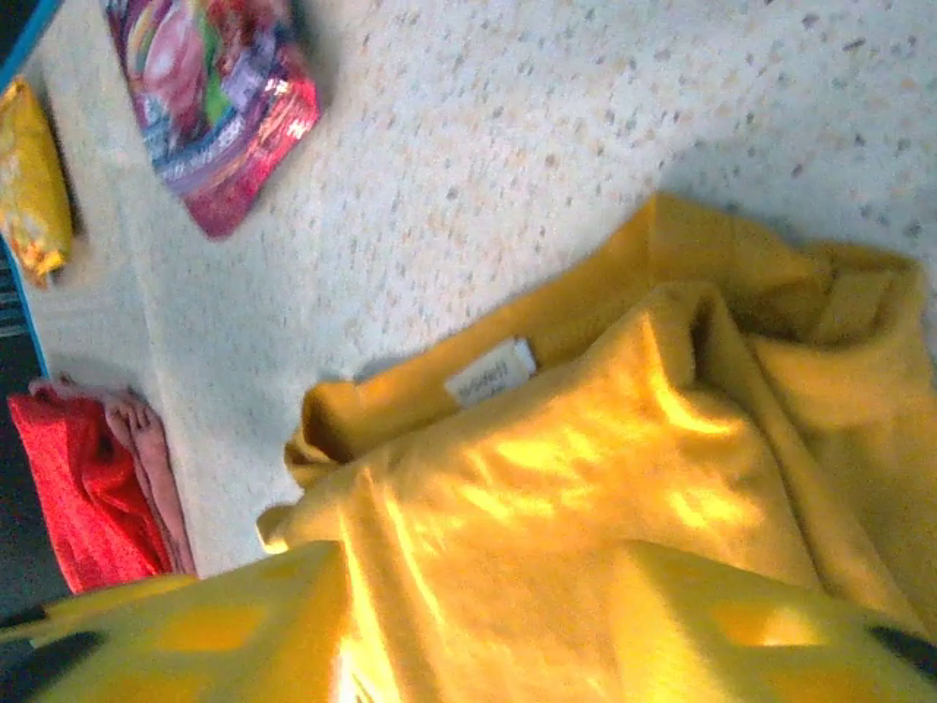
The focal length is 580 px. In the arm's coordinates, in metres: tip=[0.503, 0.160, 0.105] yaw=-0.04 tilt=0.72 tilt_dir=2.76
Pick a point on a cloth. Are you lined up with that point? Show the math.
Cloth: at (726, 406)
Spot straight below the gripper: (636, 455)
Error right in the picture ≈ 0.018 m
Error up in the picture ≈ 0.015 m
Picture right, in the arm's axes = (cos(yaw), sin(yaw)) = (cos(-0.04), sin(-0.04)) = (0.999, -0.040)
Picture up, in the arm's axes = (-sin(yaw), cos(yaw)) = (0.040, 0.999)
Move = error right · picture right + error up · picture up = 0.018 · (0.999, -0.040) + 0.015 · (0.040, 0.999) = (0.019, 0.014) m
Target = tip + move = (0.503, 0.160) + (0.019, 0.014) = (0.522, 0.174) m
Distance to move = √(0.019² + 0.014²) = 0.024 m
Lined up (within 0.02 m)? 0.024 ≥ 0.02, so no
